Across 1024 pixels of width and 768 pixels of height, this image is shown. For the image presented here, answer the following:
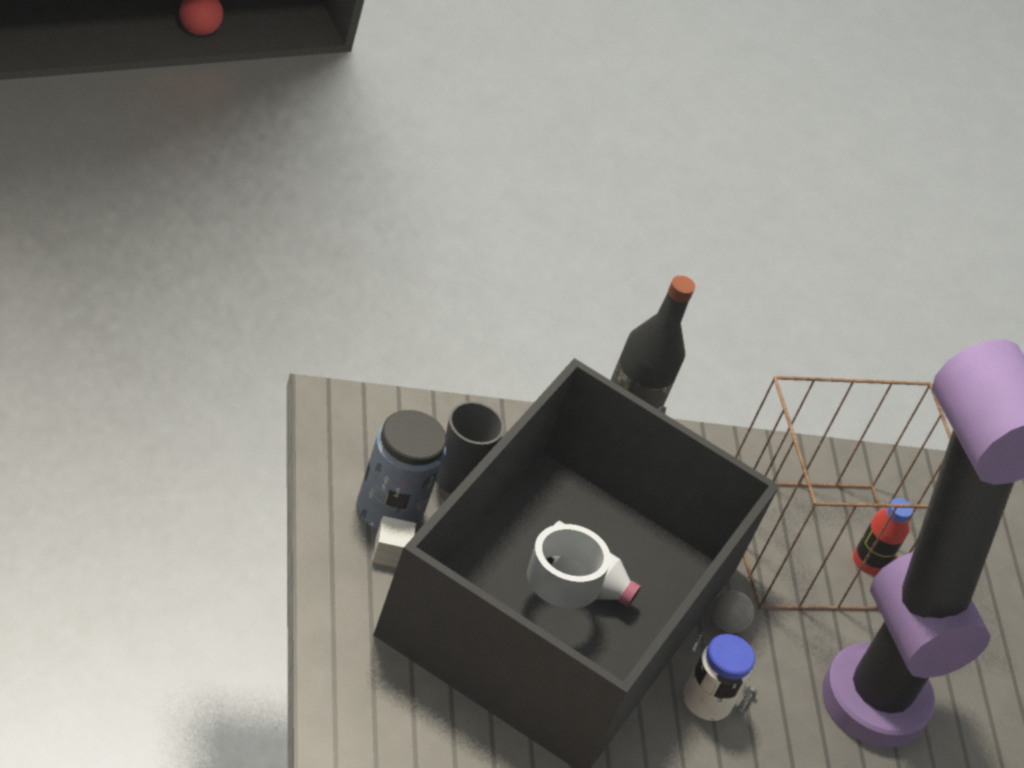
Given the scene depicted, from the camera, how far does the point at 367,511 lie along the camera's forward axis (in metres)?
2.86

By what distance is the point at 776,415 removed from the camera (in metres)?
4.13

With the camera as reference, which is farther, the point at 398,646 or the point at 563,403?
the point at 563,403

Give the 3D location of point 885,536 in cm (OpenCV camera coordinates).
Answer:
(47.4, 19.4, 297.7)

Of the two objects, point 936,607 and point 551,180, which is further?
point 551,180

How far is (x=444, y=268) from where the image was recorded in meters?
4.18

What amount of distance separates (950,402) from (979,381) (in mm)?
41

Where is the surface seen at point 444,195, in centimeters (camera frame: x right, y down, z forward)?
(-12.4, -34.6, 430.5)

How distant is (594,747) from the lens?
2.67m

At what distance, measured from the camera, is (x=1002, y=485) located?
8.211 ft

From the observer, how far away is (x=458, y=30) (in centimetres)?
463.9

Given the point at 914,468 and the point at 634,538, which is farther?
the point at 914,468

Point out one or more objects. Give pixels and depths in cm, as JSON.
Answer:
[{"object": "block", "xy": [392, 540], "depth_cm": 281.9}, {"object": "bottle", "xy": [886, 540], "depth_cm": 298.1}]

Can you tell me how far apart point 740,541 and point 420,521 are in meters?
0.40

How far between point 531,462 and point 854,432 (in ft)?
4.26

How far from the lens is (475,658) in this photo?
2.69m

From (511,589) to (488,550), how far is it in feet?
0.20

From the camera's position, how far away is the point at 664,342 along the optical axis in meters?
2.90
